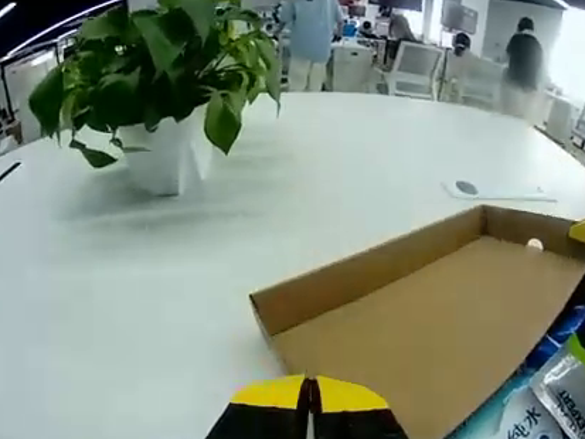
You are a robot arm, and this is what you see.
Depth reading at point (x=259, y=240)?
34.5 centimeters
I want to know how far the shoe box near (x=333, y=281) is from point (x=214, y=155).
37.7 centimeters
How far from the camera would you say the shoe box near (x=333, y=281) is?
24.1 centimeters
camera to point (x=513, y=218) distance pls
27.6 centimeters
